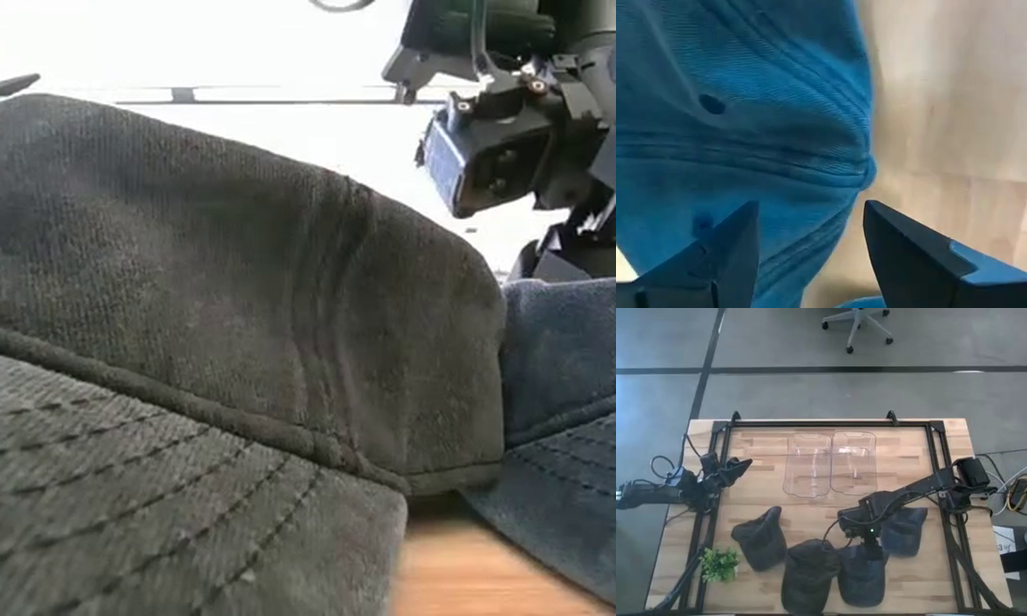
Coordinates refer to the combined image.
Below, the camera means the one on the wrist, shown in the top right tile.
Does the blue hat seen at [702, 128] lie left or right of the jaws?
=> left
